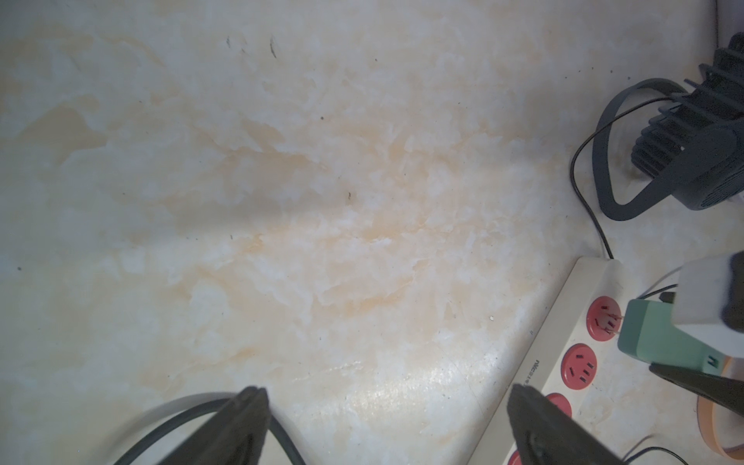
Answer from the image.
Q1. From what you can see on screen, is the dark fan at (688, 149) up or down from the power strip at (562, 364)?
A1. up

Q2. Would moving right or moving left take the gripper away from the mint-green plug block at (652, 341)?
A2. left

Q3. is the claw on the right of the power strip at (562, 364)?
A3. no

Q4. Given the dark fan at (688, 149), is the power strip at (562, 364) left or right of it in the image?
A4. left

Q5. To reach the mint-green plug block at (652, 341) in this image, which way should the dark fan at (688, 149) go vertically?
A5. down

